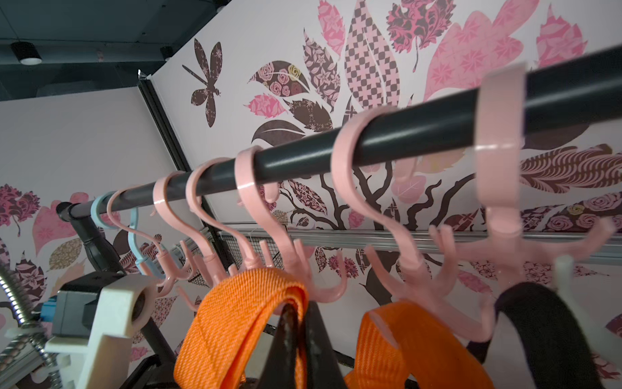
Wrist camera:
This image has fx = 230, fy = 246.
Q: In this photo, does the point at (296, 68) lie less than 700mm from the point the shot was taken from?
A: yes
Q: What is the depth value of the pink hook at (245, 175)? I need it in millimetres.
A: approx. 115mm
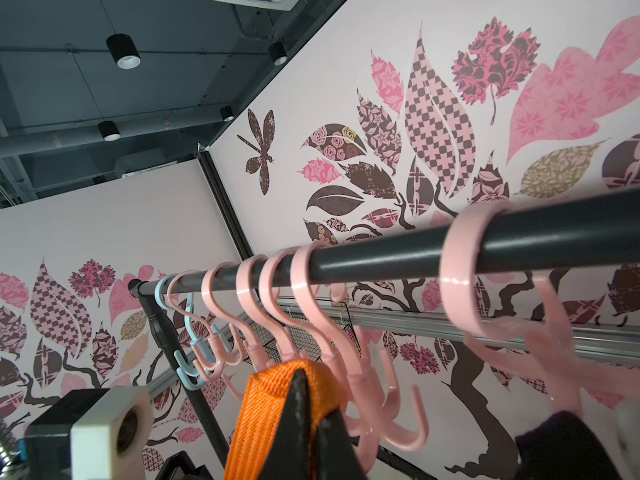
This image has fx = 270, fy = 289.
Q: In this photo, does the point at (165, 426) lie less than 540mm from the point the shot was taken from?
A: no
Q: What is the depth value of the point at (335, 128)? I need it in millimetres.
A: approx. 507mm
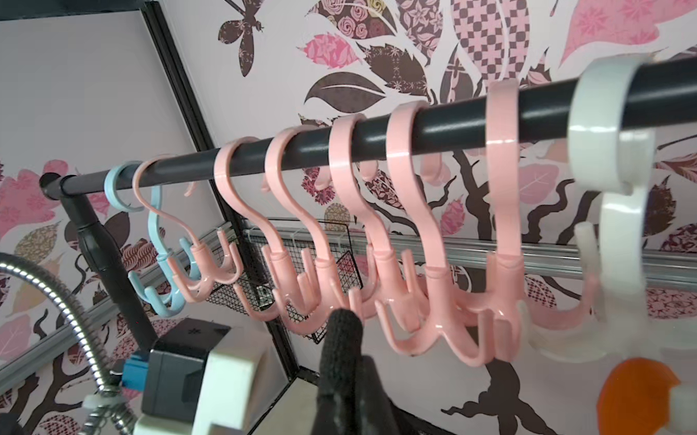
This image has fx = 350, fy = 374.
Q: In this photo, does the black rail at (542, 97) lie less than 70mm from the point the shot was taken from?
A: no
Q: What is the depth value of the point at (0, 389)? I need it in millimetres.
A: approx. 589mm
